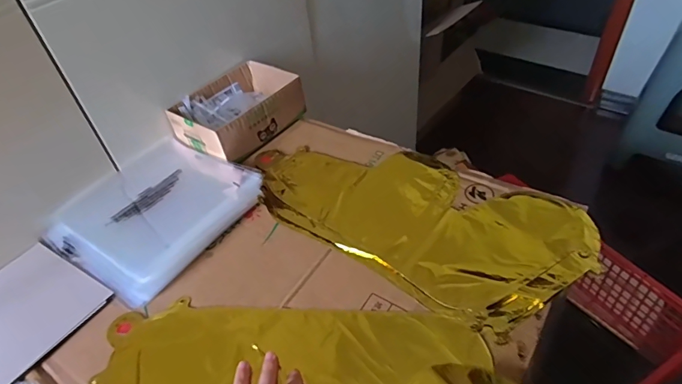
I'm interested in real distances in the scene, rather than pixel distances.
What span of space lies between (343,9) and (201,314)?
218.0 centimetres

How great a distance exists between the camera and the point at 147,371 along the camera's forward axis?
0.452 metres

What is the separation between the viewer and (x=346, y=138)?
0.703 m

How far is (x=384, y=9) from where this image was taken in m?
2.386

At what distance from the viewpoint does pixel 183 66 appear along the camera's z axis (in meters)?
0.770

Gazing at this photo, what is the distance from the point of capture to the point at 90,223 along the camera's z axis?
1.951ft

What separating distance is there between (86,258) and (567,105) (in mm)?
1919

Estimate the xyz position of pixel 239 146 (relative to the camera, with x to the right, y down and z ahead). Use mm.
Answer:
(-154, -70, 664)

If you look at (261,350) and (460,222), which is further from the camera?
(460,222)

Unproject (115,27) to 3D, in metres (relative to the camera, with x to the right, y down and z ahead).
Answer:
(-0.350, -0.255, 0.679)

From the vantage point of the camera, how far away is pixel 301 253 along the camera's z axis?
1.774 ft

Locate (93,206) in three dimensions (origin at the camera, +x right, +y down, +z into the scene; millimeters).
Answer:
(-351, 20, 622)

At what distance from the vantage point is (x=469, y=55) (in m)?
1.915

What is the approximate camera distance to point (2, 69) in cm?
56.8

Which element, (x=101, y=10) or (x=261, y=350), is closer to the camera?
(x=261, y=350)

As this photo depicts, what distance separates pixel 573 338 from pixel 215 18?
84.9cm

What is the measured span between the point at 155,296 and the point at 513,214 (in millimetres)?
449

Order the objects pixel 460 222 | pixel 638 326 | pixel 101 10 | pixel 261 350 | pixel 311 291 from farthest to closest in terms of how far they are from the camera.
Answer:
pixel 638 326 → pixel 101 10 → pixel 460 222 → pixel 311 291 → pixel 261 350

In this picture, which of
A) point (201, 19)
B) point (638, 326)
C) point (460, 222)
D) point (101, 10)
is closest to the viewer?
point (460, 222)

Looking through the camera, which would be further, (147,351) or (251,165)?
(251,165)

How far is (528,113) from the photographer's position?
1953mm

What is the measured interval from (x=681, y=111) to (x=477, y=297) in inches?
87.04

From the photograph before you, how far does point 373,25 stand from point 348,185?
2.026 meters
